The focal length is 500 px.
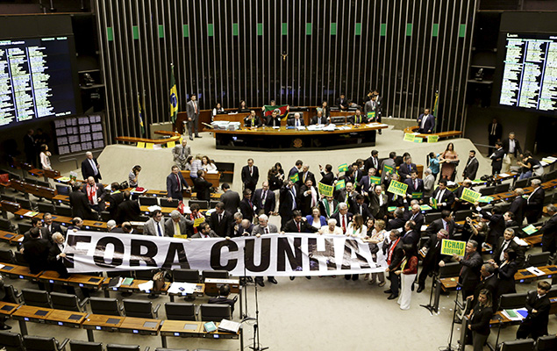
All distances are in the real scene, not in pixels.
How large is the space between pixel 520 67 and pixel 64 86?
1459cm

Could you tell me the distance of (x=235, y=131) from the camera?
16.0 m

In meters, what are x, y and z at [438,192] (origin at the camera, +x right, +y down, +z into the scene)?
(3.53, 0.38, 11.12)

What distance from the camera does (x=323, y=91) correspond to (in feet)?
68.8

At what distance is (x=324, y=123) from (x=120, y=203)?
8054 mm

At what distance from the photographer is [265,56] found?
2061cm

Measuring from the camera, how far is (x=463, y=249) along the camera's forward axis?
8609 millimetres

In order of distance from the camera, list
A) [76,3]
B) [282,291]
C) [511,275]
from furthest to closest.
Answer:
[76,3] > [282,291] > [511,275]

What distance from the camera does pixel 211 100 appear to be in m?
20.5

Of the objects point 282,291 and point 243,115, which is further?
point 243,115

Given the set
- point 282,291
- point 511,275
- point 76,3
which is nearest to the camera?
point 511,275

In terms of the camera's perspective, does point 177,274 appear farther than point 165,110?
No

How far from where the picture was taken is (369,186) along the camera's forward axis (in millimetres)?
11961

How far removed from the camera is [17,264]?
9.83 metres

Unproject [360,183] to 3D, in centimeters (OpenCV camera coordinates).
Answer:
(197, 20, 1199)

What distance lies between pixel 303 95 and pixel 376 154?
854cm

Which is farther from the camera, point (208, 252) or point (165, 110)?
point (165, 110)

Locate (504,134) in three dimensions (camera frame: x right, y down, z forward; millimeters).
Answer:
(8483, -1529, 18844)

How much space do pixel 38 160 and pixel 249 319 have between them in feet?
37.4

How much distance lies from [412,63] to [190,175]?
1042 cm

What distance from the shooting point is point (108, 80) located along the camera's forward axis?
17984 millimetres

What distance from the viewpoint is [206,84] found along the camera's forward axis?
800 inches

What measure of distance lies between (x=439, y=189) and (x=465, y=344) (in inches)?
152
